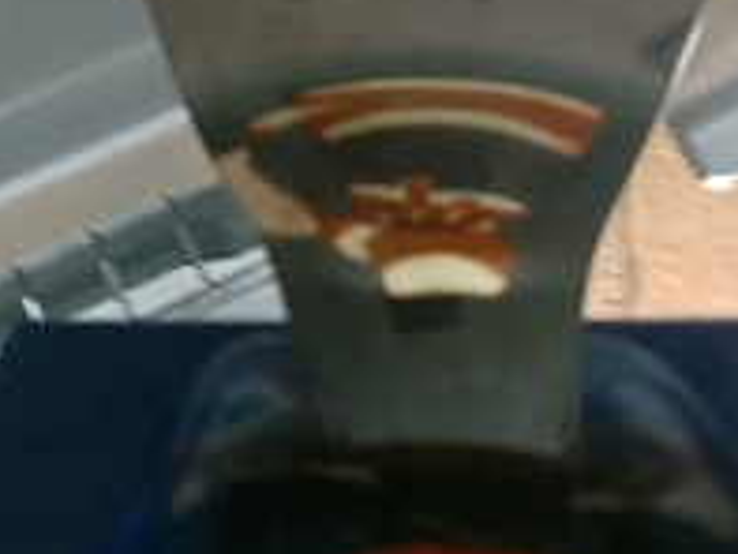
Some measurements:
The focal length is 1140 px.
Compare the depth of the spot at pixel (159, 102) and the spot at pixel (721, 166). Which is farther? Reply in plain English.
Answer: My answer is the spot at pixel (721, 166).
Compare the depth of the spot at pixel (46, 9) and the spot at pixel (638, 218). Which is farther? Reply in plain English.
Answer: The spot at pixel (638, 218) is the farther one.
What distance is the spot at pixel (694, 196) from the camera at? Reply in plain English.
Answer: I'd say 16.4 inches.
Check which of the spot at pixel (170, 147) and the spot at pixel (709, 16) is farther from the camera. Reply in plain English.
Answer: Farther: the spot at pixel (709, 16)
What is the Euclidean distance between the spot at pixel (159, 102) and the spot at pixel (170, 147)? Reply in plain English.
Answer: I'd say 0.4 inches.
